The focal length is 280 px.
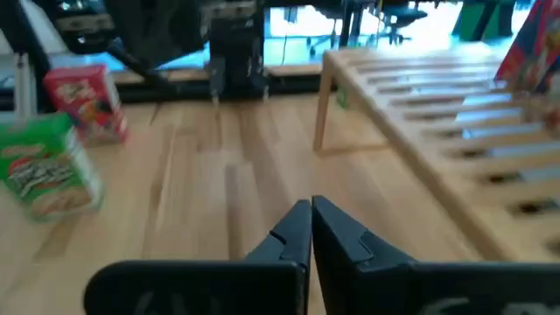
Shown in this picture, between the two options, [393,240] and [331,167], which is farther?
[331,167]

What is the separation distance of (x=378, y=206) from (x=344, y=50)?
22.1 centimetres

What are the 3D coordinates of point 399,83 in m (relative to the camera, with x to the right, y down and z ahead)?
(0.124, -0.081, 0.307)

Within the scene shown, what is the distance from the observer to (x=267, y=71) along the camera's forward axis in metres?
0.670

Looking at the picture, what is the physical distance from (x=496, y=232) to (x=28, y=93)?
67.2 centimetres

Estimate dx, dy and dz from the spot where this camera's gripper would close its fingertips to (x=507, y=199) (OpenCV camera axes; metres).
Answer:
(0.129, 0.007, 0.069)

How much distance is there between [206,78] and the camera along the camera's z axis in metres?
0.690

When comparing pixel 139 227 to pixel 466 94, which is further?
pixel 139 227

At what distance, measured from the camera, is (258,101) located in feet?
2.024

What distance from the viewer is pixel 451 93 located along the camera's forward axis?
11.49 inches

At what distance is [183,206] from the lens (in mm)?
382

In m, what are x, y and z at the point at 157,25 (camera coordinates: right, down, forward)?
(-0.099, -0.102, 0.217)

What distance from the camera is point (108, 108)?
0.444 m

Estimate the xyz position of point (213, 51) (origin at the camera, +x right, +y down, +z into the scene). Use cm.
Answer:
(-14.6, -21.8, 57.7)

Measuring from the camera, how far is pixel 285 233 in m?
0.073

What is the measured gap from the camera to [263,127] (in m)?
0.540

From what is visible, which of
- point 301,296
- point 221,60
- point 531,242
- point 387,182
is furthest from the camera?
point 221,60

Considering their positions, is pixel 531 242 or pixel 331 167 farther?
pixel 331 167

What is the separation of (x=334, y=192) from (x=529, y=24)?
28.5cm

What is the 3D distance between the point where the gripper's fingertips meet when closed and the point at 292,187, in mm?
308

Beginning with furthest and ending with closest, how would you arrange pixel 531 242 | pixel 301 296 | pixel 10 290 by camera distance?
pixel 10 290, pixel 531 242, pixel 301 296

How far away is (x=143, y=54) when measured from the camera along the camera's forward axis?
208mm

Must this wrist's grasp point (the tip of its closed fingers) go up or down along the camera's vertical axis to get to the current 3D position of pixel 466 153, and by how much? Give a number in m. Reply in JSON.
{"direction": "up", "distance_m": 0.022}

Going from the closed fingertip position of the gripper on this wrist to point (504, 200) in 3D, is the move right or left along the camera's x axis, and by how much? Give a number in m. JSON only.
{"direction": "right", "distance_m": 0.127}

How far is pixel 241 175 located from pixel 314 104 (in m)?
0.266

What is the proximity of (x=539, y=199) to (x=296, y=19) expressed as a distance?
11.469 ft

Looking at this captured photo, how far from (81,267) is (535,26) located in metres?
0.534
